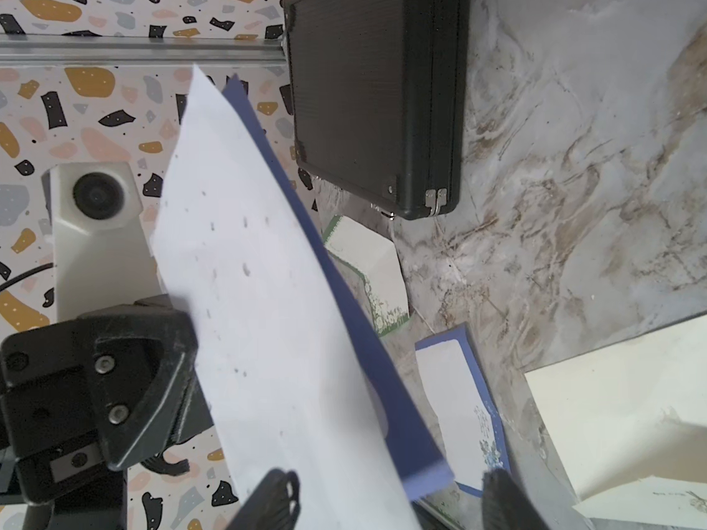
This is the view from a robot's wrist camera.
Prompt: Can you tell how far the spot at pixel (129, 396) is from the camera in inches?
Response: 7.6 in

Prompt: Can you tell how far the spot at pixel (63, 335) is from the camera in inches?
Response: 7.8 in

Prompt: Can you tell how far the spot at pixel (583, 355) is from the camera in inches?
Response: 11.6 in

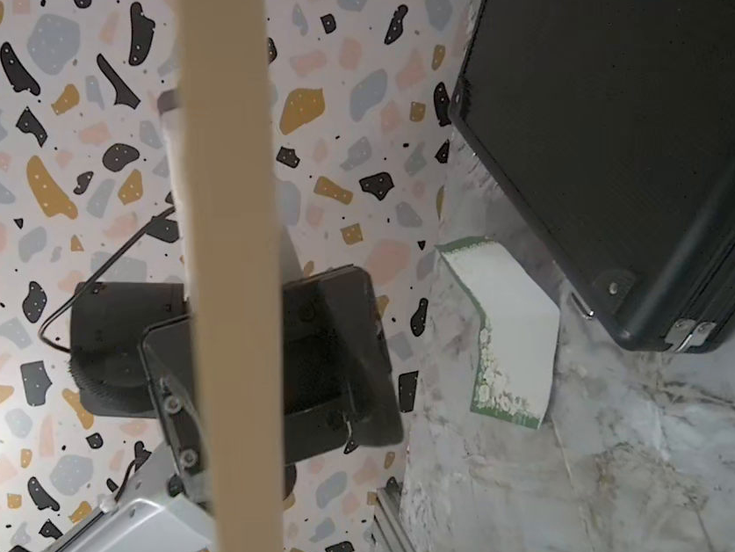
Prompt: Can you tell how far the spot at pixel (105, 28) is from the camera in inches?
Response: 25.7 in

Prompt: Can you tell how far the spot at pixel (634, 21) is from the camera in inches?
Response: 13.4 in

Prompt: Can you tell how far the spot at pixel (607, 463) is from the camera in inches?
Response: 16.5 in

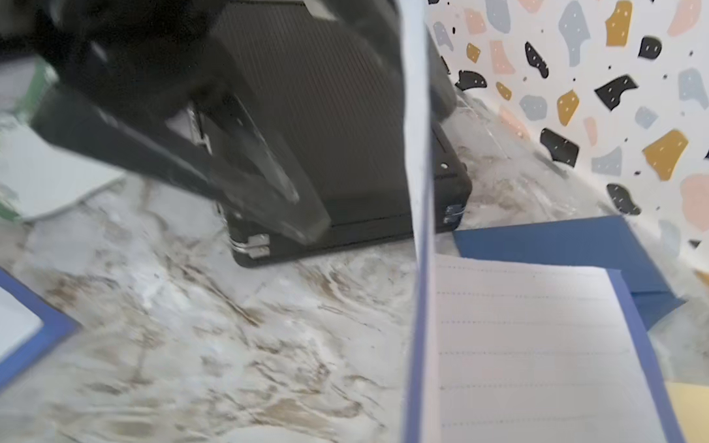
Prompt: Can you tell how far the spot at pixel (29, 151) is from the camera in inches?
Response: 17.4 in

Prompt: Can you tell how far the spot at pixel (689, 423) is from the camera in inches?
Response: 12.2 in

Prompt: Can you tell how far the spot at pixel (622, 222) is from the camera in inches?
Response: 18.0 in

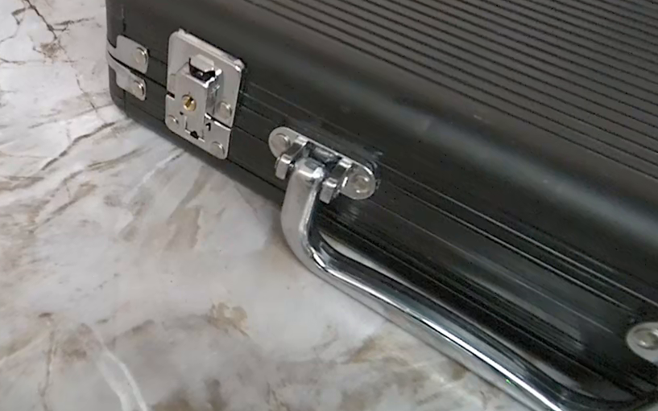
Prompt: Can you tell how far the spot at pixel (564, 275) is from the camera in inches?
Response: 6.2 in

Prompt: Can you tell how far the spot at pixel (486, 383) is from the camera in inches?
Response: 7.3 in

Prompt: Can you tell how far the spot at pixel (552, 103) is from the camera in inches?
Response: 6.8 in

